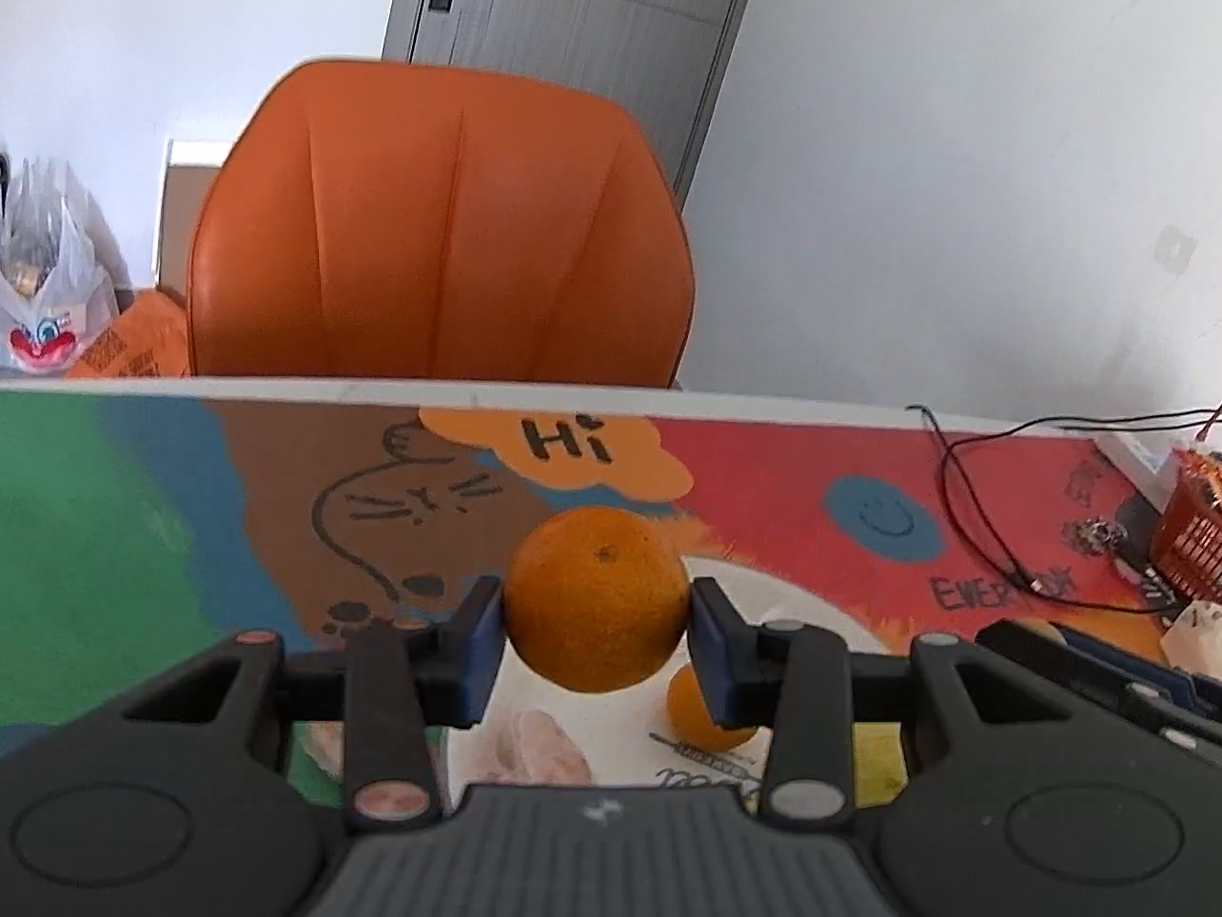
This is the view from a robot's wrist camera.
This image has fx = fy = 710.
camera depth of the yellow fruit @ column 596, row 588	0.12 m
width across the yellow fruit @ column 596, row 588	0.03 m
